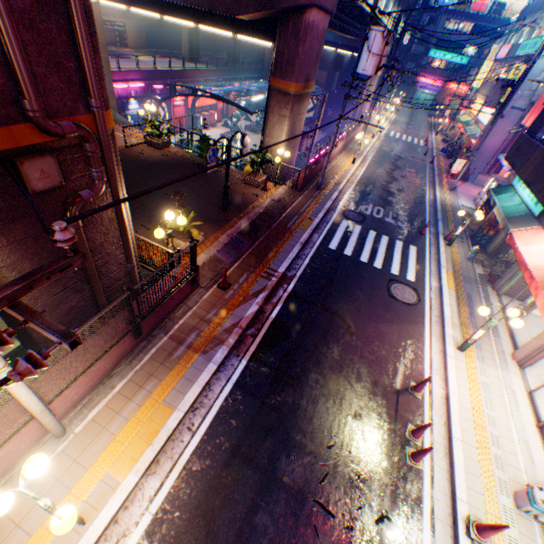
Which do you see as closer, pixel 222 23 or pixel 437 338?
pixel 437 338

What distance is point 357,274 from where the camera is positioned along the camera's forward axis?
11.7 m

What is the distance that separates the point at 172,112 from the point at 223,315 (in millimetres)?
35901

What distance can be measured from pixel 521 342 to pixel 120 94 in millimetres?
36886

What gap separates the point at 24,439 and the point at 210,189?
11.9 meters

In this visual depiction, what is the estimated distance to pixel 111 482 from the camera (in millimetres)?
5207

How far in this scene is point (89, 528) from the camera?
186 inches

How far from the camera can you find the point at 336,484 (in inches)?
236

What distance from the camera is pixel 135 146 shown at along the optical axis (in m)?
16.4

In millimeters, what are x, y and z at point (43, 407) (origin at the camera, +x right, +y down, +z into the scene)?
(-4025, 2391, 4797)

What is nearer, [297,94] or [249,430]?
[249,430]

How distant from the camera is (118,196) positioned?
6207 millimetres

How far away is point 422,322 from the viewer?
1026 centimetres

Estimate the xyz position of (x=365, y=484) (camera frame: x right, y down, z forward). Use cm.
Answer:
(211, 476, 611)

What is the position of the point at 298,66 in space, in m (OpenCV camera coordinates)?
(1.29, -9.87, 13.08)

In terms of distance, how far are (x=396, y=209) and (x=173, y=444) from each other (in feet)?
56.7

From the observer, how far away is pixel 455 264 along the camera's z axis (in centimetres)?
1335

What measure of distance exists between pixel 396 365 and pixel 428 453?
2379 millimetres

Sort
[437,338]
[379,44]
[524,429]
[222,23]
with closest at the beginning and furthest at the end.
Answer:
[524,429]
[437,338]
[379,44]
[222,23]

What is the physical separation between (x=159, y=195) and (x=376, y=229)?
11.4m

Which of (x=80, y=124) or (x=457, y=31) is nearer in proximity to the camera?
(x=80, y=124)

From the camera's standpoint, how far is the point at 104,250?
6.87m

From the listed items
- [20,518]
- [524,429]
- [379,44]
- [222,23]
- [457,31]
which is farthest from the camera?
[457,31]
